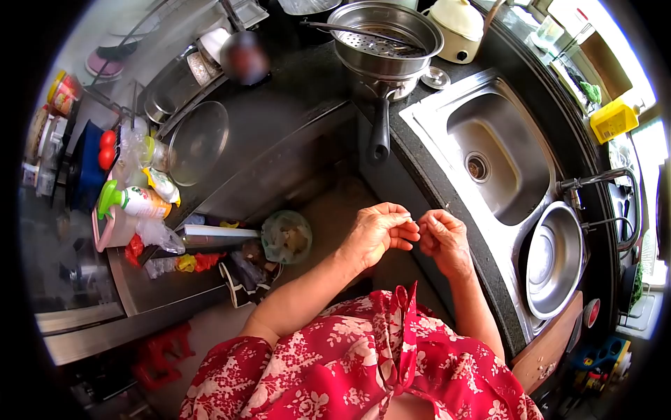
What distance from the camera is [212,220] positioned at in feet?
2.581

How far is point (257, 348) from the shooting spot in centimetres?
17.9

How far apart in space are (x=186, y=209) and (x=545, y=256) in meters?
1.101

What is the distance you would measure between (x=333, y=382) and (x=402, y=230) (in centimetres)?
25.1

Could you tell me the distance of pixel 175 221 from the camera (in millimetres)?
451

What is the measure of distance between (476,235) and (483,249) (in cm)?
4.0

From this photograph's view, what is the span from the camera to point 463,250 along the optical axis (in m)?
0.290

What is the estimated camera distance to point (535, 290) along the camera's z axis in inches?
18.24

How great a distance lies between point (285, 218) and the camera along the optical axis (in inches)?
39.63

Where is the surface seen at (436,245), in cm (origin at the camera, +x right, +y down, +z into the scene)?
(14.5, 5.4, 31.9)

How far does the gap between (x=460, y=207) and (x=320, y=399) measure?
1.424ft

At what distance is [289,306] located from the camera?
0.282 metres

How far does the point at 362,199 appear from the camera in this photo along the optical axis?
1.176m

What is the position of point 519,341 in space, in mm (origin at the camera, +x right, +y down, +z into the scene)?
(501, 374, 378)

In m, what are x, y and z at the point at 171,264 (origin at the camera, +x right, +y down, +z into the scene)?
(-0.694, 0.208, 0.624)

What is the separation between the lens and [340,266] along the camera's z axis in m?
0.288
